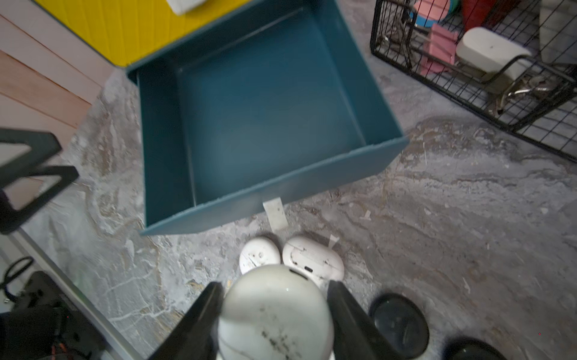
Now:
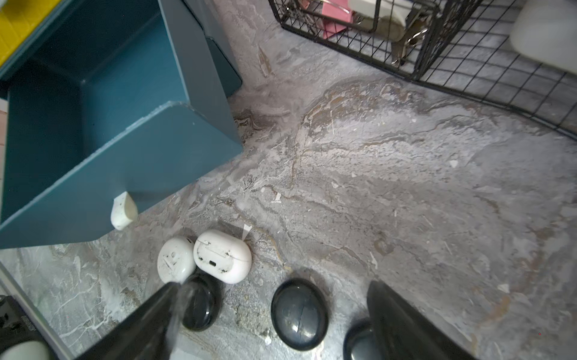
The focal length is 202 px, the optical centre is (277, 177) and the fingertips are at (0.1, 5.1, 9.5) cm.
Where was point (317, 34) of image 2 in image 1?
[412, 68]
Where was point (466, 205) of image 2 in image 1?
[556, 248]
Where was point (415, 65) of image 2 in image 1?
[521, 120]
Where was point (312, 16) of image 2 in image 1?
[418, 53]
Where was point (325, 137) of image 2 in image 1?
[418, 166]
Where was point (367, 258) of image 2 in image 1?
[460, 283]
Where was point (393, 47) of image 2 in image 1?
[491, 97]
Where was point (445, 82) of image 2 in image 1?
[541, 139]
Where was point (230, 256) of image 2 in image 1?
[329, 265]
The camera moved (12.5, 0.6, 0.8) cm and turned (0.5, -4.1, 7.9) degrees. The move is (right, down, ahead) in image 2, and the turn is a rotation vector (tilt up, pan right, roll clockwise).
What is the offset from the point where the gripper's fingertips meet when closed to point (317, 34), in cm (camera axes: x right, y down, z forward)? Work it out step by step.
Match in image 1: (412, 68)
Lens distortion: small
With the camera's turn undone = (412, 68) rotated by (-0.5, 4.1, -7.9) degrees = (416, 46)
Disparity in x = 416 − 317 = 99 px
Pixels from centre = 416 − 277 = 139 px
Depth = (focal length × move right − pixels from centre × move ahead) ÷ disparity = (202 × 12.5 − 139 × 0.8) ÷ 99 = (2525 − 111.2) ÷ 99 = 2413.8 ÷ 99 = 24.4 cm
Right of the camera ≈ 4.9 cm
Down from the camera ≈ -16.2 cm
From the fingertips = (right, down, depth) − fingertips = (4.9, -16.2, 24.4) − (0.1, 5.1, 9.5) = (4.8, -21.3, 14.9) cm
Between the fingers? no
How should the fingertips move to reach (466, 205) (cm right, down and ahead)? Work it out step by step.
Match in image 1: (556, 248)
Lens distortion: small
With the camera's turn undone = (556, 248) rotated by (-0.5, 4.1, -7.9) degrees = (612, 214)
Disparity in x = 612 − 466 = 146 px
Pixels from centre = 612 − 277 = 335 px
Depth = (focal length × move right − pixels from centre × move ahead) ÷ disparity = (202 × 12.5 − 335 × 0.8) ÷ 146 = (2525 − 268) ÷ 146 = 2257 ÷ 146 = 15.5 cm
Right of the camera ≈ 14.7 cm
Down from the camera ≈ 2.0 cm
From the fingertips = (right, down, depth) − fingertips = (14.7, 2.0, 15.5) − (0.1, 5.1, 9.5) = (14.6, -3.1, 6.0) cm
Between the fingers? no
